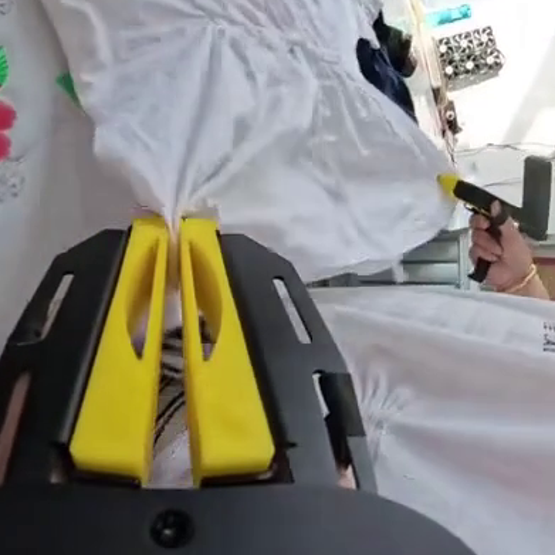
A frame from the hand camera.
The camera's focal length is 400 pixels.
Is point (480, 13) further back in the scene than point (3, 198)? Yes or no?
Yes.

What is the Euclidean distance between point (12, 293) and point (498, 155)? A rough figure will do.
About 296 centimetres.

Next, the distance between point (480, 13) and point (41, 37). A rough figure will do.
About 309 centimetres.

